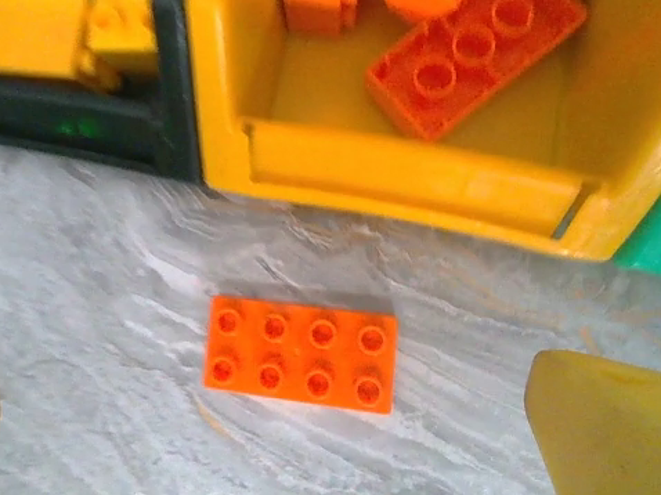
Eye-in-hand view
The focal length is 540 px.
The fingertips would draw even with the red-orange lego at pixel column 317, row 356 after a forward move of 7 cm.
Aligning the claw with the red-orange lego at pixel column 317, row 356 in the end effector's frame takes 2 cm to the right and 6 cm down.
